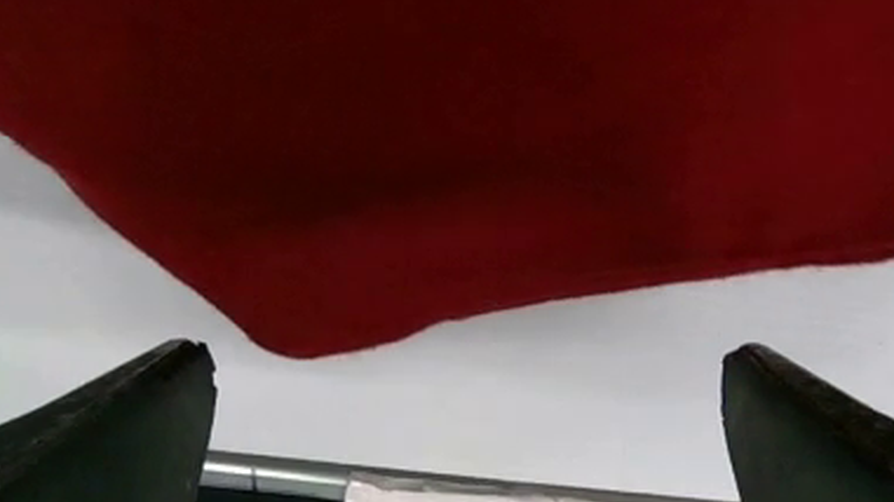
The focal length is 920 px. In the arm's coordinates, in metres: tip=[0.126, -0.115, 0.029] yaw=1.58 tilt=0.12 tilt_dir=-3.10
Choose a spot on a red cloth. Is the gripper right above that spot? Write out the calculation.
Red cloth: at (416, 3)
Going straight down, the gripper lands at: (471, 280)
Gap right in the image ≈ -0.007 m
Gap up in the image ≈ 0.053 m
Image right, in the arm's axes = (cos(yaw), sin(yaw)) = (cos(1.58), sin(1.58)) = (-0.009, 1.000)
Image up, in the arm's axes = (-sin(yaw), cos(yaw)) = (-1.000, -0.009)
Move = gap right · image right + gap up · image up = -0.007 · (-0.009, 1.000) + 0.053 · (-1.000, -0.009) = (-0.053, -0.007) m
New position = tip + move = (0.126, -0.115) + (-0.053, -0.007) = (0.073, -0.122) m
Distance to move = √((-0.053)² + (-0.007)²) = 0.053 m
Lined up (within 0.02 m)? 0.053 ≥ 0.02, so no
